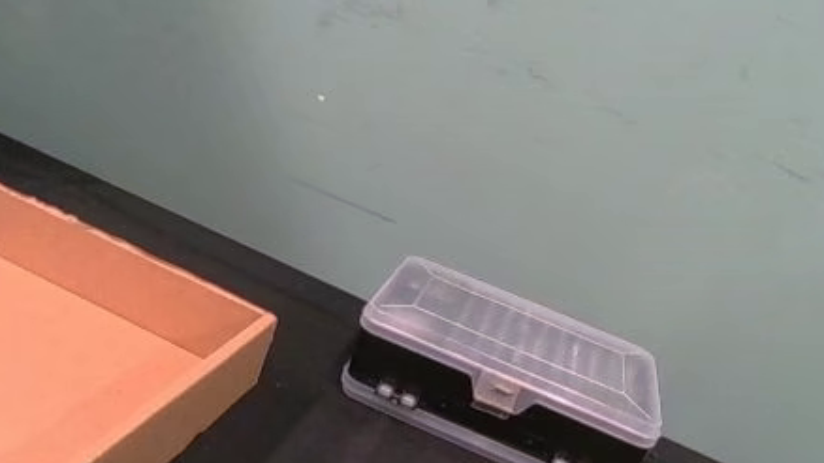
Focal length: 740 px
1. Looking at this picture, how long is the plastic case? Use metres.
0.15 m, roughly.
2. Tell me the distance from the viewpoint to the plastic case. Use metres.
It's 0.35 m away.
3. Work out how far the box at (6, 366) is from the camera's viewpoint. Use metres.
It's 0.32 m away.
